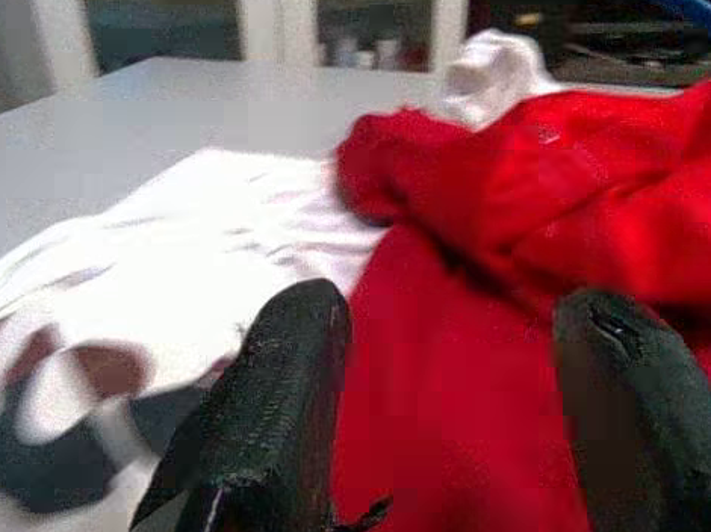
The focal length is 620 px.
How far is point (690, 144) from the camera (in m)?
0.252
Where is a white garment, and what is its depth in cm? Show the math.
Position in the image: (495, 73)
Edge pixels: (441, 98), (540, 52)
Size in the image = √((540 - 441)² + (98 - 52)²) = 109 px
True size ≈ 8.1 cm
Depth = focal length × true size / size in the image = 620 × 8.1 / 109 = 46.1 cm
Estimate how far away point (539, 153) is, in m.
0.259
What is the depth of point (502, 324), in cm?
24.0
